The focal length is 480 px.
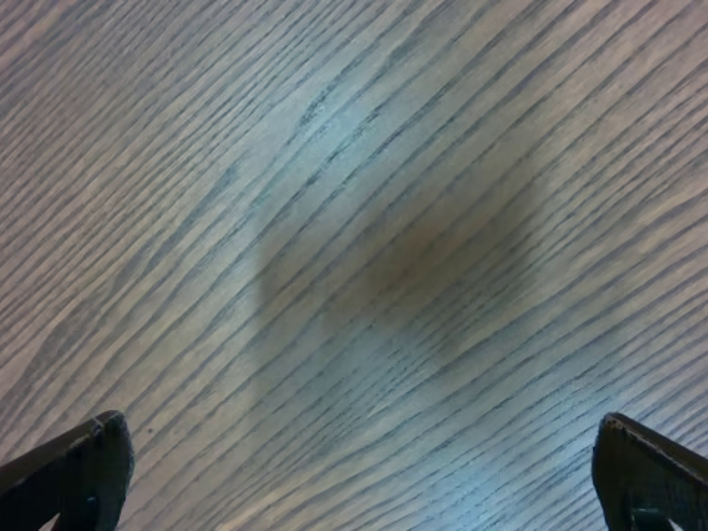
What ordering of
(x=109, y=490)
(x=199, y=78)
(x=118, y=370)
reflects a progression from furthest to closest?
(x=118, y=370) > (x=199, y=78) > (x=109, y=490)

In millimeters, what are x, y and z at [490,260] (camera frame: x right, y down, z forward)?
(57, -2, 198)

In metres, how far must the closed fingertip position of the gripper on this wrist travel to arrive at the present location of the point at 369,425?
0.124

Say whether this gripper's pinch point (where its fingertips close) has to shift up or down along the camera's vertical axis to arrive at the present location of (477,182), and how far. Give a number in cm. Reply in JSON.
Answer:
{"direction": "up", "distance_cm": 6.8}

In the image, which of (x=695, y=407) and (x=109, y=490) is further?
(x=695, y=407)

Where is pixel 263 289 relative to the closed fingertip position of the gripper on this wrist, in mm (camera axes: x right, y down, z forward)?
(-40, -24, 112)

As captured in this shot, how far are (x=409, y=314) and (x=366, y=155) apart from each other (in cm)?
6.9

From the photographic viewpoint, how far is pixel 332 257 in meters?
0.202

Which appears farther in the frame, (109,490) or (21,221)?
(21,221)

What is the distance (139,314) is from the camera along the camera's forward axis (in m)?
0.212

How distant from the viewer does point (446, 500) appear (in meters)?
0.216

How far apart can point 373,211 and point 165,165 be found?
0.293 ft

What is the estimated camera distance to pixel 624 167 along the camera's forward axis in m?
0.189

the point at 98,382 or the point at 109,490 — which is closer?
the point at 109,490

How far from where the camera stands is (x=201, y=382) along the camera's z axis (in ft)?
0.706

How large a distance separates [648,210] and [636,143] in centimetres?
2.7

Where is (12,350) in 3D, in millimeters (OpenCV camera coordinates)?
(-156, 39, 219)

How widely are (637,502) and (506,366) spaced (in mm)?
125

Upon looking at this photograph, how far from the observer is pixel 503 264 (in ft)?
0.649

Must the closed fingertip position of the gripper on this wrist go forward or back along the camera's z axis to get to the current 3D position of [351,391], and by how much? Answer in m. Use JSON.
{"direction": "forward", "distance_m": 0.116}

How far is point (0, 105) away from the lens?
0.202 m

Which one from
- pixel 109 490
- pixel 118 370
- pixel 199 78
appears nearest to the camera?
pixel 109 490

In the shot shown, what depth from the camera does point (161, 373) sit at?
0.216 meters

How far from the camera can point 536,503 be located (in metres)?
0.213

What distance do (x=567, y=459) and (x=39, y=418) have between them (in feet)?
0.794

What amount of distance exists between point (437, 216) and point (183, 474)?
0.543ft

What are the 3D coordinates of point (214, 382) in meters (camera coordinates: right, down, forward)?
(-0.062, 0.052, 0.215)
